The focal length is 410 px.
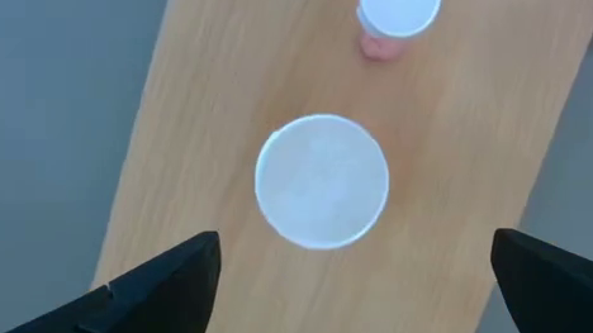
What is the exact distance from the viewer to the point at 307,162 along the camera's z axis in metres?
0.138

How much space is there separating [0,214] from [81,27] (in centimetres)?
13.2

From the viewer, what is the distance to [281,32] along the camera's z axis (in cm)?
20.0

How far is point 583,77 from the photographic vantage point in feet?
0.746

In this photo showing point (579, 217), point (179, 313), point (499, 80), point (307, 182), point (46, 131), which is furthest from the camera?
point (46, 131)

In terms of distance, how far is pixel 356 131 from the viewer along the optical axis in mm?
135

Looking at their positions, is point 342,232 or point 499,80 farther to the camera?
point 499,80

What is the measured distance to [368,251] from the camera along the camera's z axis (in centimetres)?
20.4

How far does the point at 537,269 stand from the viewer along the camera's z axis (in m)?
0.086

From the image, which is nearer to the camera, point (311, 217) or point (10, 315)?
point (311, 217)

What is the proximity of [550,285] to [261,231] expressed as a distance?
14.5 cm

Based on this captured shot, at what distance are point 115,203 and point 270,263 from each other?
8.5 cm

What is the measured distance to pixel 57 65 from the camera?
0.869 feet

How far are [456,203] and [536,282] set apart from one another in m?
0.113

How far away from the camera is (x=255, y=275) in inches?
8.32

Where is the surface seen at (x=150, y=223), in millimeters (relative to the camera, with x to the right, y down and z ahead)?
(-74, 29, 216)

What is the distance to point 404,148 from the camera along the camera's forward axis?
19.8 cm

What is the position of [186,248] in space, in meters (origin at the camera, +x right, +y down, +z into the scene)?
(-0.024, 0.019, 0.094)

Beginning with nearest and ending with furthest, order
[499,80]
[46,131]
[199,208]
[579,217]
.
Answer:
[499,80] < [199,208] < [579,217] < [46,131]

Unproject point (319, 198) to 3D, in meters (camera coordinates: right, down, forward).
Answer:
(0.008, 0.011, 0.138)

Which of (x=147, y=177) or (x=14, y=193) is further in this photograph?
(x=14, y=193)

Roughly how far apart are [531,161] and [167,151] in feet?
0.582

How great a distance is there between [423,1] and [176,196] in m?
0.146
